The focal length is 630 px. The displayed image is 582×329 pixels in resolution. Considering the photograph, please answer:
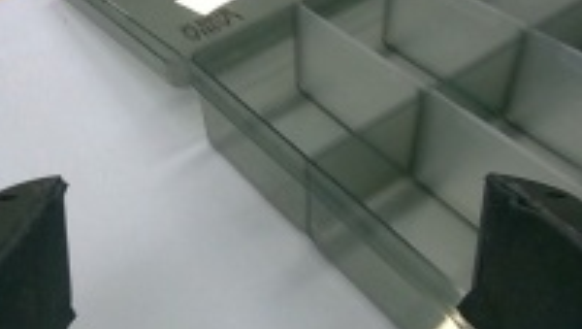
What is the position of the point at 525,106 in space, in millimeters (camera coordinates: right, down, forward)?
(83, -21, 237)

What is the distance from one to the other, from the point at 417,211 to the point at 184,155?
8.9cm

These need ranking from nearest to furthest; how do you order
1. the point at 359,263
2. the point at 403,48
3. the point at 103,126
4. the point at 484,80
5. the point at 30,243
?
1. the point at 30,243
2. the point at 359,263
3. the point at 484,80
4. the point at 103,126
5. the point at 403,48

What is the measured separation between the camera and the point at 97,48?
0.29 metres

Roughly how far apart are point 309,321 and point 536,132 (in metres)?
0.11

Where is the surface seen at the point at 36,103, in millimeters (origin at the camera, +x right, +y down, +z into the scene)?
(-111, -27, 266)

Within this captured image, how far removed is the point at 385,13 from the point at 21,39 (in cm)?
17.3

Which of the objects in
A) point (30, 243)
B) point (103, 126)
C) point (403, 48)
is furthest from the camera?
point (403, 48)

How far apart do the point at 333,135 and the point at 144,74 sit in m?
0.09

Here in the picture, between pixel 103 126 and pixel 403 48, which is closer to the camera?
pixel 103 126

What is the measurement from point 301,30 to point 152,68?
0.248ft

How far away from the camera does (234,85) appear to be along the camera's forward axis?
240 mm

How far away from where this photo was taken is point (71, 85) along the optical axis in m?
0.27

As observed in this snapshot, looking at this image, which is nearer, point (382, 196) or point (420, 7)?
point (382, 196)

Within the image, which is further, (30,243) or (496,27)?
(496,27)

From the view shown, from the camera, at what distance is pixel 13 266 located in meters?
0.08

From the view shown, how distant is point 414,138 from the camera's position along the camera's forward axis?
0.22m

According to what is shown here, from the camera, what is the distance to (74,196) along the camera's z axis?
230mm

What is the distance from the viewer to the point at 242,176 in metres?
0.24

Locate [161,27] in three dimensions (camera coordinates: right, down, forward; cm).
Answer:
(-6.3, -6.6, 30.0)

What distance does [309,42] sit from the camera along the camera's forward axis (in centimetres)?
24.0

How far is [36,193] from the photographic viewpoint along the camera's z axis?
3.62 inches

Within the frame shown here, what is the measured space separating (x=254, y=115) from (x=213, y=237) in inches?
1.87
